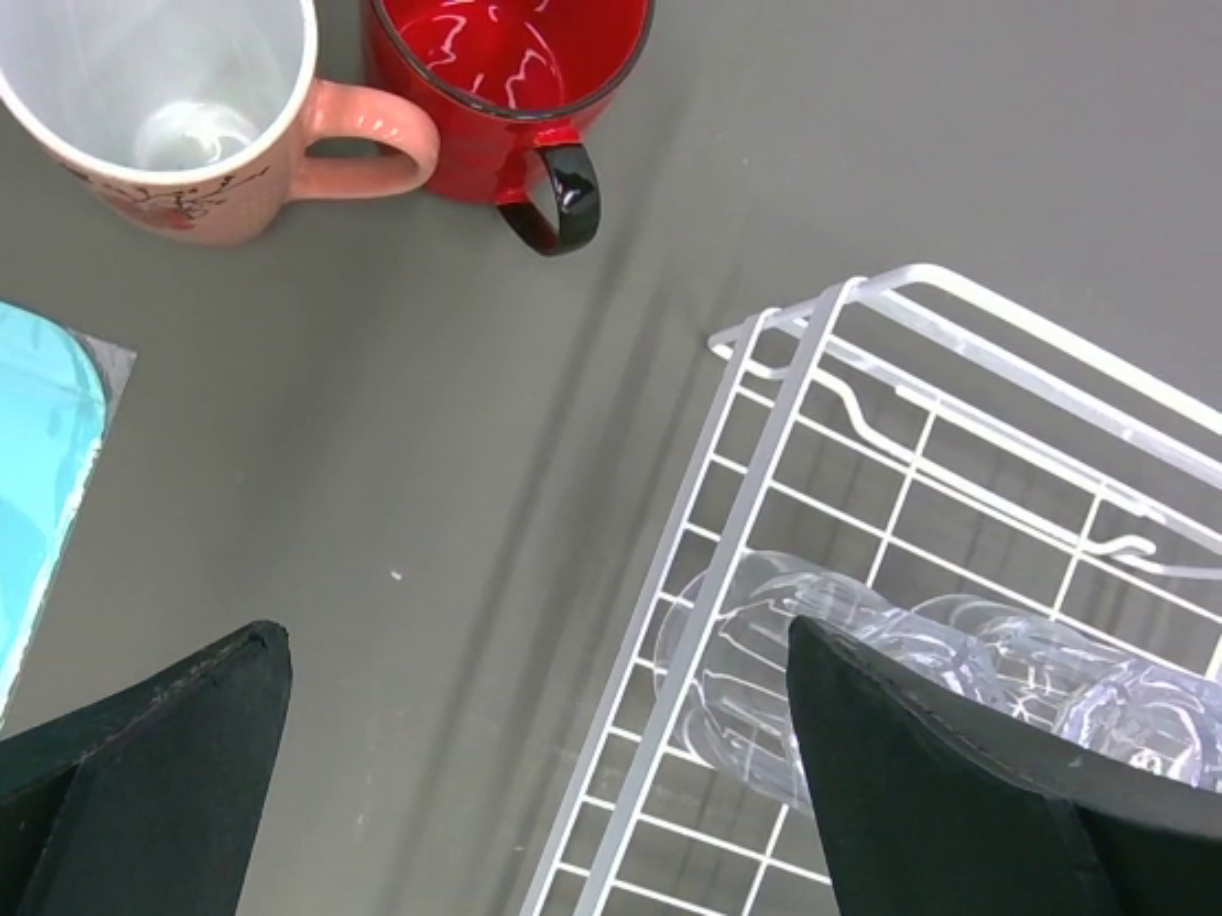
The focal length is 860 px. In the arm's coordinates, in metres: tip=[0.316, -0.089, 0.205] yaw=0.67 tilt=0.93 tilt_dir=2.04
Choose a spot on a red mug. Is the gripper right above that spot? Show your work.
Red mug: at (509, 75)
Spot straight below the gripper: (413, 594)
Offset right in the picture ≈ 0.034 m
Offset up in the picture ≈ 0.199 m
Picture right, in the arm's axes = (cos(yaw), sin(yaw)) = (cos(0.67), sin(0.67)) = (0.784, 0.621)
Picture up, in the arm's axes = (-sin(yaw), cos(yaw)) = (-0.621, 0.784)
Move = offset right × picture right + offset up × picture up = 0.034 × (0.784, 0.621) + 0.199 × (-0.621, 0.784) = (-0.097, 0.177) m
New position = tip + move = (0.316, -0.089) + (-0.097, 0.177) = (0.219, 0.088) m
Distance to move = √((-0.097)² + 0.177²) = 0.202 m
Lined up (within 0.02 m)? 0.202 ≥ 0.02, so no
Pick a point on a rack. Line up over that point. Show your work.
Rack: at (910, 430)
Spot straight below the gripper: (413, 594)
Offset right in the picture ≈ 0.216 m
Offset up in the picture ≈ 0.070 m
Picture right, in the arm's axes = (cos(yaw), sin(yaw)) = (cos(0.67), sin(0.67)) = (0.784, 0.621)
Picture up, in the arm's axes = (-sin(yaw), cos(yaw)) = (-0.621, 0.784)
Move = offset right × picture right + offset up × picture up = 0.216 × (0.784, 0.621) + 0.070 × (-0.621, 0.784) = (0.126, 0.189) m
New position = tip + move = (0.316, -0.089) + (0.126, 0.189) = (0.442, 0.100) m
Distance to move = √(0.126² + 0.189²) = 0.227 m
Lined up already (within 0.02 m)? 0.227 ≥ 0.02, so no
